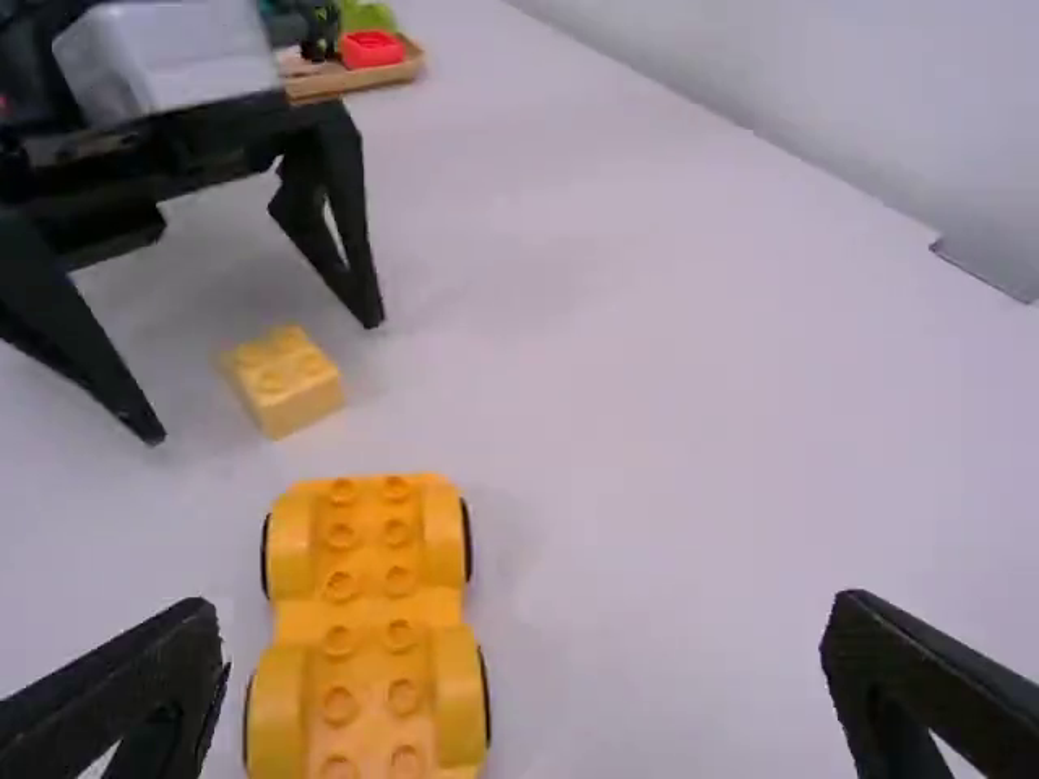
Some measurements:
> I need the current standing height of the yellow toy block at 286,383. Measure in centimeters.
I'd say 2.1 centimeters.
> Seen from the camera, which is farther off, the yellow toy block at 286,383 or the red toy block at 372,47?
The red toy block is the farther one.
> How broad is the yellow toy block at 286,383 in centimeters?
3.3 centimeters, roughly.
